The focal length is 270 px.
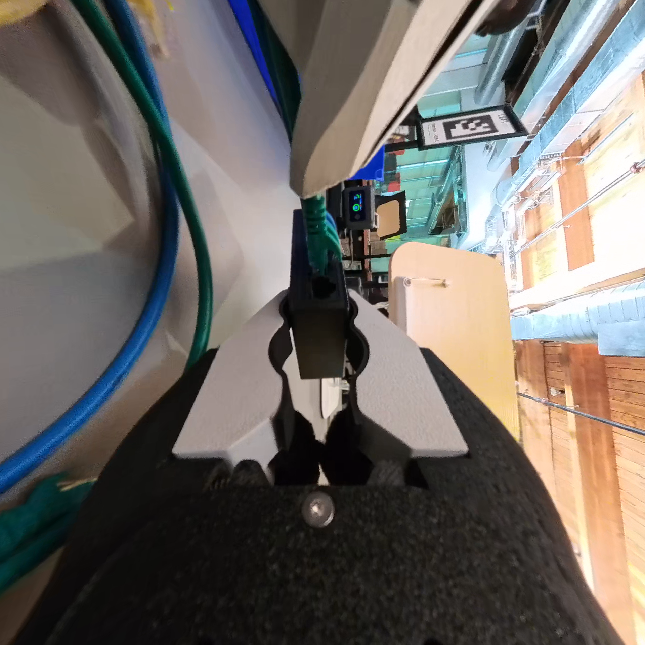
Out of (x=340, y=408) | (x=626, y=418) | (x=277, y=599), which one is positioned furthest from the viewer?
(x=626, y=418)

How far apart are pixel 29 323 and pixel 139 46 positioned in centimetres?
10.5

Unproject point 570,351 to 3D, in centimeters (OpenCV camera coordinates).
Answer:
(315.4, 37.0, 344.5)

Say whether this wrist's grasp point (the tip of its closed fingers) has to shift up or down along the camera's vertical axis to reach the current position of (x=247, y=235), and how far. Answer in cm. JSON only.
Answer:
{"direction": "up", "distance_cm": 4.9}

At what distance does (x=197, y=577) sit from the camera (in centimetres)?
4.2

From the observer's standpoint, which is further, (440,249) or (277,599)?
(440,249)

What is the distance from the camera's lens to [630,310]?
79.70 inches

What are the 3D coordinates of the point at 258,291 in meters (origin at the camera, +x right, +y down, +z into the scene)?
(-0.051, -0.024, 0.214)

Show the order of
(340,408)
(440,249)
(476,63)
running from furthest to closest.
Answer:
(476,63) → (340,408) → (440,249)

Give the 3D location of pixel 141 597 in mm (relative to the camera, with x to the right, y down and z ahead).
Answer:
(-27, 41, 40)

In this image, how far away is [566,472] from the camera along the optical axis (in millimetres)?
4109

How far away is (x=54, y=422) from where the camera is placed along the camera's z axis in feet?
0.251

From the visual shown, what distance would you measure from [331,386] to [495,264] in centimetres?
36.5

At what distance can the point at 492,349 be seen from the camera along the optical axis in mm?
451

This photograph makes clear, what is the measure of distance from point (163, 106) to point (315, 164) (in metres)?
0.083

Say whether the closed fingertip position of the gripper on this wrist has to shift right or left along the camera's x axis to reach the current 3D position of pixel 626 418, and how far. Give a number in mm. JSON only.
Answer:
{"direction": "right", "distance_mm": 3463}

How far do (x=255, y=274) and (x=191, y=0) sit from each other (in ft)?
0.491

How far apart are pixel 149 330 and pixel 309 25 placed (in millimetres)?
104

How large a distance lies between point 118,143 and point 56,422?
97 mm

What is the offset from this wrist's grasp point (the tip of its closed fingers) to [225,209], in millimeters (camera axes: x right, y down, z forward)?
(-60, -56, 17)

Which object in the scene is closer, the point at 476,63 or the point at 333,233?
the point at 333,233

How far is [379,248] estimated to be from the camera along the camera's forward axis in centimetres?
457.6

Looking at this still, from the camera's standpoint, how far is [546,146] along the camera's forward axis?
3.341 m

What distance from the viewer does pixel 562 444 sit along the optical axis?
164.46 inches

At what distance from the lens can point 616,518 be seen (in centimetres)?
317.0

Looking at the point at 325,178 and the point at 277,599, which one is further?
the point at 325,178

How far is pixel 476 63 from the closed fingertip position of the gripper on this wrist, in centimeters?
727.2
